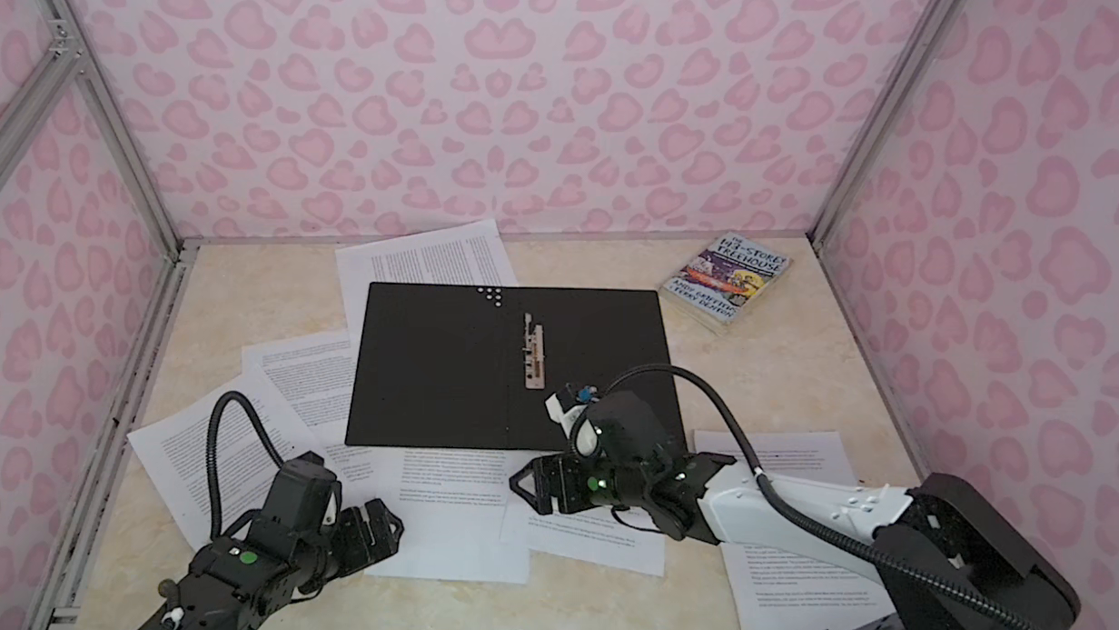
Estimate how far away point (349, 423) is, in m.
0.997
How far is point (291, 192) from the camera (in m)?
1.195
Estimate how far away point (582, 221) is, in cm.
125.0
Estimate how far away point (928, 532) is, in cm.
49.5
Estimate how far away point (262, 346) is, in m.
1.091
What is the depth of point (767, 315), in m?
1.116
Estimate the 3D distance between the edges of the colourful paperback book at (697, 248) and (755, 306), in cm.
14.7
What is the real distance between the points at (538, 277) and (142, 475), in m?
0.683
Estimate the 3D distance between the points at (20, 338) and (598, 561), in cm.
79.5
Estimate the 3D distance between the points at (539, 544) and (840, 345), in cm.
59.2
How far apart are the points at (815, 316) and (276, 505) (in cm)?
90.9
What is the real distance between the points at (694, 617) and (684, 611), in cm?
1.3
